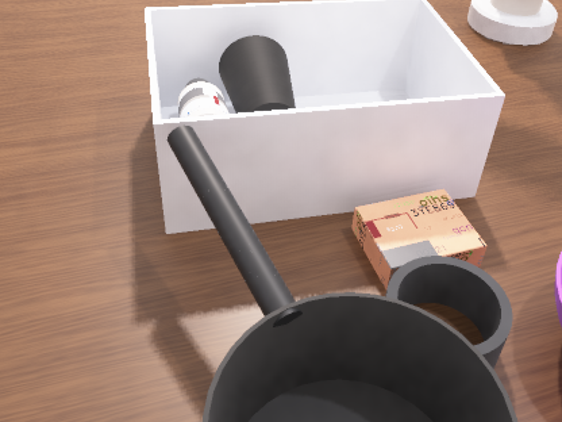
**Need to know how much deeper the cup @ (257, 75) is than the spot at pixel (224, 240). Reply in plain English.**
Seen from the camera, the cup @ (257, 75) lies further off than the spot at pixel (224, 240) by about 16.8 centimeters.

**Find the distance between the box @ (415, 231) and the camera. Reply in plain English.**
Looking through the camera, the box @ (415, 231) is about 54.5 centimeters away.

**How far is the spot at pixel (368, 45) to the cup @ (257, 75)? Reply in plain English.**
A straight line from the spot at pixel (368, 45) to the cup @ (257, 75) would be 16.8 centimeters long.

**How far is the spot at pixel (368, 45) from where the picture was taken? Reply in plain English.**
The camera is separated from the spot at pixel (368, 45) by 70.5 centimeters.

**Does the spot at pixel (304, 125) or the spot at pixel (508, 217) sit farther from the camera? Reply in plain English.**
Checking the spot at pixel (304, 125) against the spot at pixel (508, 217), the farther from the camera turns out to be the spot at pixel (508, 217).

**What distance is the spot at pixel (372, 130) from the camera at? Reply in plain English.**
Along the camera's viewing axis, the spot at pixel (372, 130) is 53.8 centimeters out.

**the depth at the spot at pixel (58, 267)? Reply in plain English.**
Relative to the camera, the spot at pixel (58, 267) sits at a depth of 54.4 centimeters.

**Looking at this photo, what's the depth of the spot at pixel (455, 52)? Reply in plain English.**
From the viewpoint of this photo, the spot at pixel (455, 52) is 61.0 centimeters away.

